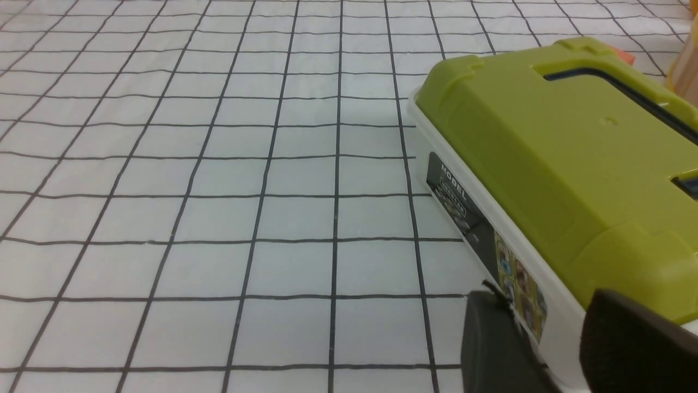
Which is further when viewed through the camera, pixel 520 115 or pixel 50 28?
pixel 50 28

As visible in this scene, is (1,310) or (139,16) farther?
(139,16)

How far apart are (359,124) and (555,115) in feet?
0.602

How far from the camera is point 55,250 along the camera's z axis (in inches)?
11.41

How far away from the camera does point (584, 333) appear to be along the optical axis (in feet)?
0.388

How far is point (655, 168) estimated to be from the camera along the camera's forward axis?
0.201 metres

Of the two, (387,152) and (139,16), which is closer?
(387,152)

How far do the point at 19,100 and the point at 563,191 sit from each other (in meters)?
0.426

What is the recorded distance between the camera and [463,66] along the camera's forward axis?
26.5cm

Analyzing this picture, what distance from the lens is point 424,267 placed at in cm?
28.2

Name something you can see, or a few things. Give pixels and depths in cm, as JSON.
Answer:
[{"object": "green box", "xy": [573, 164], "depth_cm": 20.3}]

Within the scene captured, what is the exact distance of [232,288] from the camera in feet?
0.886

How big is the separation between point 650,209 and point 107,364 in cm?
24.5

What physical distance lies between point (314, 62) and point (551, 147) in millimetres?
301

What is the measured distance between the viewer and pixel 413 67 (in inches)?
18.10

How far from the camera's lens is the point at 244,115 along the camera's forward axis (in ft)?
1.302

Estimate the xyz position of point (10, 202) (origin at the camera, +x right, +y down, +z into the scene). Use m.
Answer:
(-0.220, 0.000, 0.318)

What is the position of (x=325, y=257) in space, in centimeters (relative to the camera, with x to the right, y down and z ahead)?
(-1.5, 3.2, 28.7)
